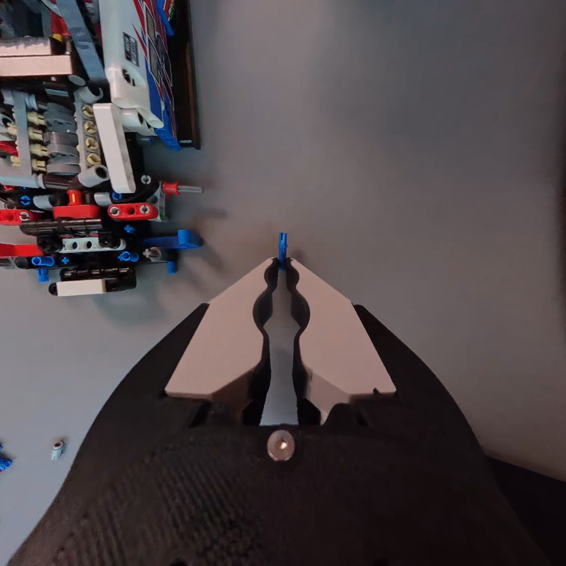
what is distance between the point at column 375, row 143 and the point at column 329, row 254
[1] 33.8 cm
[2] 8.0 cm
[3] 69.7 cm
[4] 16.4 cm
2
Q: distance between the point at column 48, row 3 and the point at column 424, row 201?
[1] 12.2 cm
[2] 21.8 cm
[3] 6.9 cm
2
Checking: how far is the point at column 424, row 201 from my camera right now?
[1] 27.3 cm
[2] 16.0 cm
2
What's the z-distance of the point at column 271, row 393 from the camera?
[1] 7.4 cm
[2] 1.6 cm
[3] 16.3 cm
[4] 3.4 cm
3
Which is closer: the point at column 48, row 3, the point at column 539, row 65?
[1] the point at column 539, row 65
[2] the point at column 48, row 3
2
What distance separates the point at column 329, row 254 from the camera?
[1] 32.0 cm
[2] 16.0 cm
2
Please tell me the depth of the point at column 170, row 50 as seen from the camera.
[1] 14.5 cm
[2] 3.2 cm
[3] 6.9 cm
1
